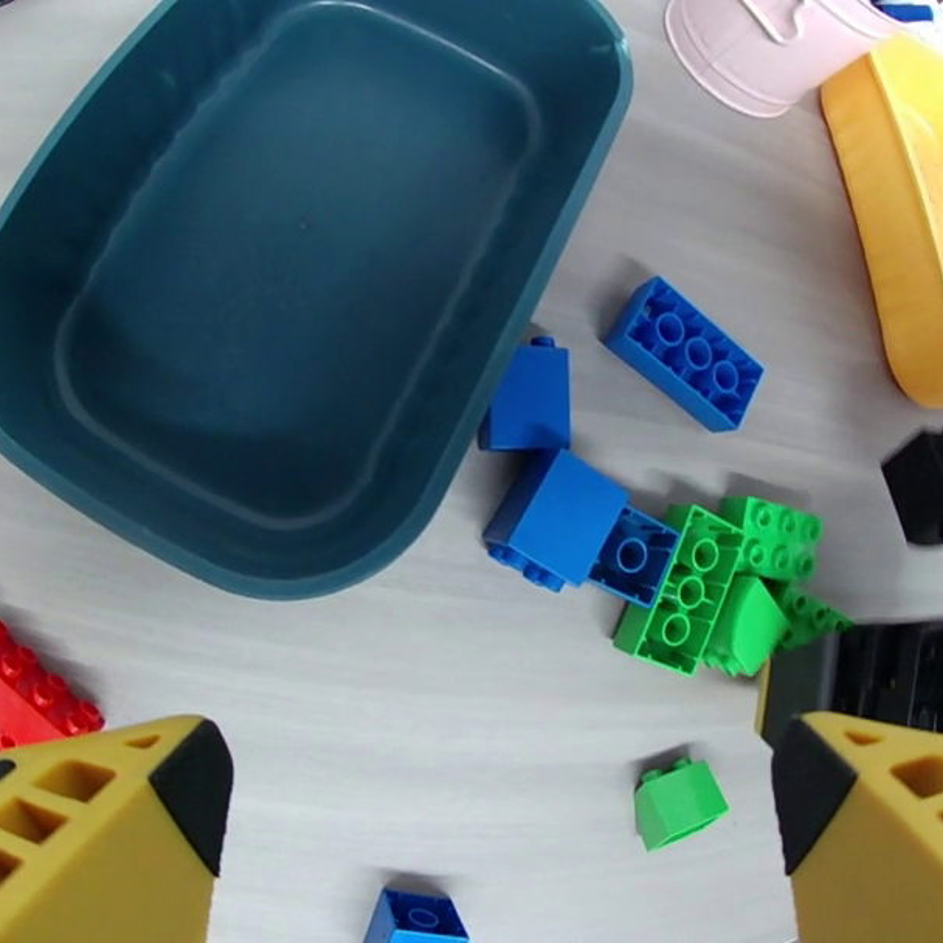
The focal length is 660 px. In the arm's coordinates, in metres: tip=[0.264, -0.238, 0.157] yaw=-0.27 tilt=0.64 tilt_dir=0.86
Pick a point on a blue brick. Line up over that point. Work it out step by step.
Blue brick: pixel (664, 338)
Going straight down, the gripper lands at: (358, 626)
Offset right in the picture ≈ 0.114 m
Offset up in the picture ≈ 0.110 m
Picture right, in the arm's axes = (cos(yaw), sin(yaw)) = (cos(-0.27), sin(-0.27)) = (0.964, -0.267)
Picture up, in the arm's axes = (-sin(yaw), cos(yaw)) = (0.267, 0.964)
Move = offset right × picture right + offset up × picture up = 0.114 × (0.964, -0.267) + 0.110 × (0.267, 0.964) = (0.139, 0.076) m
New position = tip + move = (0.264, -0.238) + (0.139, 0.076) = (0.403, -0.162) m
Distance to move = √(0.139² + 0.076²) = 0.158 m
Lined up already (within 0.02 m)? 0.158 ≥ 0.02, so no
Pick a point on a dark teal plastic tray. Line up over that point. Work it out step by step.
Dark teal plastic tray: pixel (256, 286)
Going straight down, the gripper lands at: (358, 626)
Offset right in the picture ≈ -0.043 m
Offset up in the picture ≈ 0.124 m
Picture right, in the arm's axes = (cos(yaw), sin(yaw)) = (cos(-0.27), sin(-0.27)) = (0.964, -0.267)
Picture up, in the arm's axes = (-sin(yaw), cos(yaw)) = (0.267, 0.964)
Move = offset right × picture right + offset up × picture up = -0.043 × (0.964, -0.267) + 0.124 × (0.267, 0.964) = (-0.008, 0.131) m
New position = tip + move = (0.264, -0.238) + (-0.008, 0.131) = (0.256, -0.107) m
Distance to move = √((-0.008)² + 0.131²) = 0.131 m
Lined up already (within 0.02 m)? 0.131 ≥ 0.02, so no
